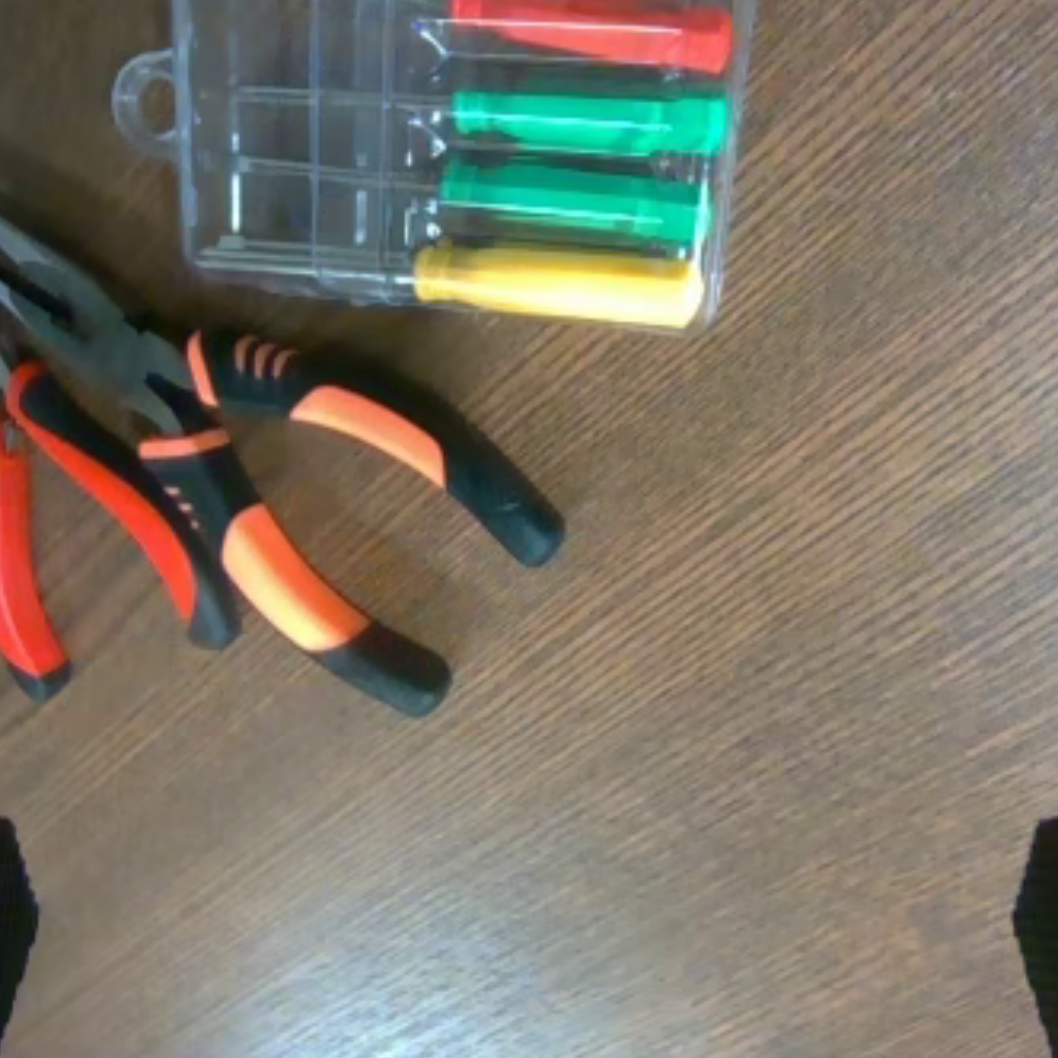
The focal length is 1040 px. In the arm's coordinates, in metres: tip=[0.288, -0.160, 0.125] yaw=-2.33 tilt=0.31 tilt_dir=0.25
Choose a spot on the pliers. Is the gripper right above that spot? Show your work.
Pliers: pixel (199, 377)
Going straight down, the gripper lands at: (689, 492)
Error right in the picture ~ -0.106 m
Error up in the picture ~ 0.022 m
Picture right, in the arm's axes = (cos(yaw), sin(yaw)) = (cos(-2.33), sin(-2.33)) = (-0.688, -0.725)
Picture up, in the arm's axes = (-sin(yaw), cos(yaw)) = (0.725, -0.688)
Move = error right * picture right + error up * picture up = -0.106 * (-0.688, -0.725) + 0.022 * (0.725, -0.688) = (0.089, 0.062) m
Goal = tip + move = (0.288, -0.160) + (0.089, 0.062) = (0.377, -0.098) m
Distance to move = sqrt(0.089**2 + 0.062**2) = 0.108 m
Lined up (within 0.02 m)? 0.108 >= 0.02, so no
